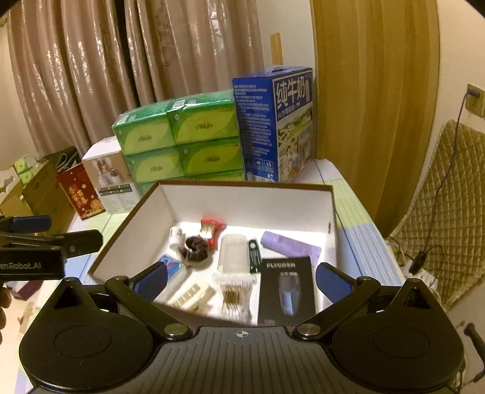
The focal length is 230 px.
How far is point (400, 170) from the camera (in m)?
0.692
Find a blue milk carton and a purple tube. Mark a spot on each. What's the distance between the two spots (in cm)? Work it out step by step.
Blue milk carton: at (274, 124), depth ≈ 41.2 cm
Purple tube: at (289, 246), depth ≈ 38.8 cm
Difference in the image plane ≈ 22.9 cm
Depth difference = 41.2 - 38.8 = 2.4 cm
Straight-line distance = √(difference in the image plane² + depth difference²) = √(22.9² + 2.4²) = 23.0 cm
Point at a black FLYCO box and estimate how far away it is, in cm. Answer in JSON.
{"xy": [286, 289], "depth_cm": 30.0}
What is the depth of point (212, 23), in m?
0.922
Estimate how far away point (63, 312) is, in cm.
5.1
